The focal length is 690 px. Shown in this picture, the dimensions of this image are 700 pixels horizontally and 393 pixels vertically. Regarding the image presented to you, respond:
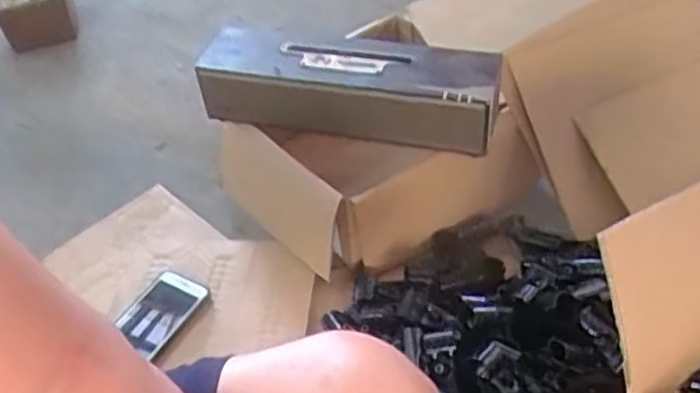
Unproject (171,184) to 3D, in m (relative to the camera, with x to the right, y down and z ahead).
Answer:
(-0.292, -0.020, 1.118)

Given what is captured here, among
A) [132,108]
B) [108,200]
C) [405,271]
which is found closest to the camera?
[405,271]

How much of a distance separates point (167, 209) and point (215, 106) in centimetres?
18.7

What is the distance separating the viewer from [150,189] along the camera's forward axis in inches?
44.46

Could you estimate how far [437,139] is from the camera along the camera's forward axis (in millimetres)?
895

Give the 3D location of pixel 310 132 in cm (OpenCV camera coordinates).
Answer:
(-5.5, -8.9, 96.2)

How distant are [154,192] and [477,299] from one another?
586 mm

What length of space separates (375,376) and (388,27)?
114.9 centimetres

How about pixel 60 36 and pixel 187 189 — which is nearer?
pixel 187 189

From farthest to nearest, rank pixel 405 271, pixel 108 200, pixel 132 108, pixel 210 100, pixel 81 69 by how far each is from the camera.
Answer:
pixel 81 69
pixel 132 108
pixel 108 200
pixel 210 100
pixel 405 271

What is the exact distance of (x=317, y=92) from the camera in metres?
0.929

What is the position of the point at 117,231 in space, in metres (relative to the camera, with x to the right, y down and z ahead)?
(-0.354, 0.054, 1.042)

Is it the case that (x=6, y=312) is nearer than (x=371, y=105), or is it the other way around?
(x=6, y=312)

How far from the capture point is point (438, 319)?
2.526 feet

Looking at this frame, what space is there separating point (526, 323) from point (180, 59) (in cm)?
101.2

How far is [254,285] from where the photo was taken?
0.918 meters

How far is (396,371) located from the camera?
0.374 metres

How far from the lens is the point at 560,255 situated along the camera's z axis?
860mm

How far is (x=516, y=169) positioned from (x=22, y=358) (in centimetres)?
81.4

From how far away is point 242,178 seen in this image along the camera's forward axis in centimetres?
104.5

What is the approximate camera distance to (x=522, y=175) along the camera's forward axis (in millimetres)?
1005

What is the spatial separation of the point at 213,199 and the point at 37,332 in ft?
2.496

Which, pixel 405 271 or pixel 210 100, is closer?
pixel 405 271
